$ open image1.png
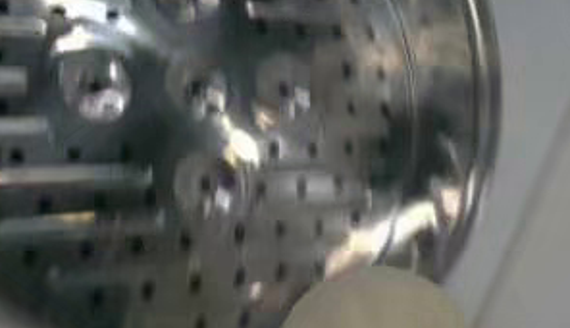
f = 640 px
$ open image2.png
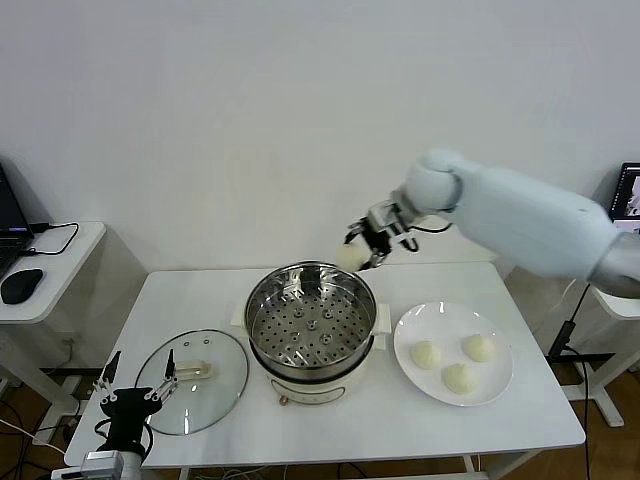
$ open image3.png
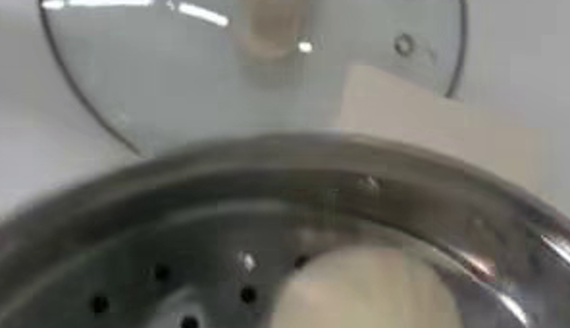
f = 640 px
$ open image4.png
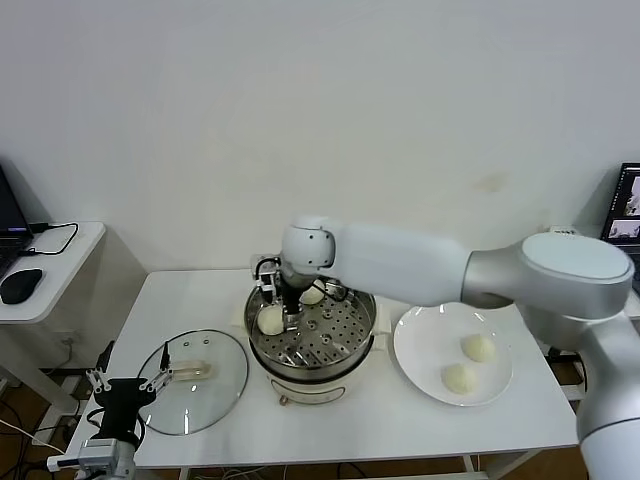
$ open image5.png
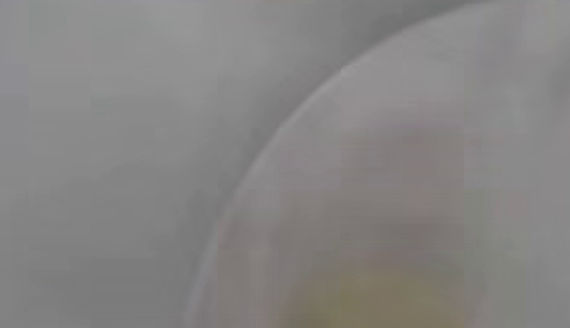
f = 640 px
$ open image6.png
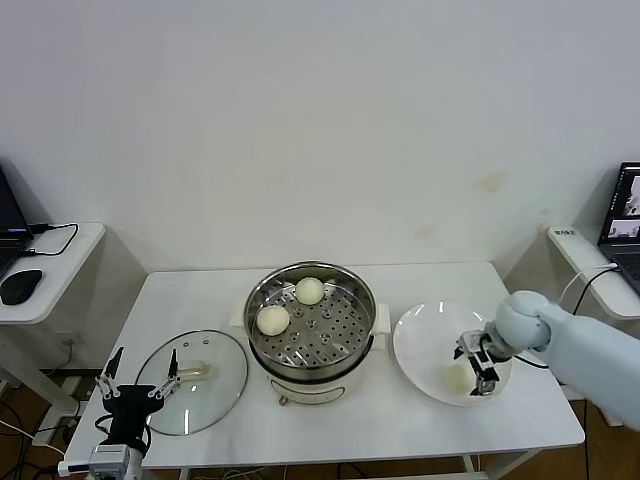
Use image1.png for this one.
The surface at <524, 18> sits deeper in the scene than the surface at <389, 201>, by 25.3 cm.
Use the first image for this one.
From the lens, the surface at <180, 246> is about 33.5 cm away.
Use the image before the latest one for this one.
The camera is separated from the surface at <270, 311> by 24.4 cm.
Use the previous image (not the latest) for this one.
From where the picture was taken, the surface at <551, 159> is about 25.9 cm away.
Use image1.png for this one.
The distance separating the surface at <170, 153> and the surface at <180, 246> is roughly 4.8 cm.
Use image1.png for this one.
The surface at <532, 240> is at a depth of 57.3 cm.
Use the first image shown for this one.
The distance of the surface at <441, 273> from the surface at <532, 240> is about 31.0 cm.
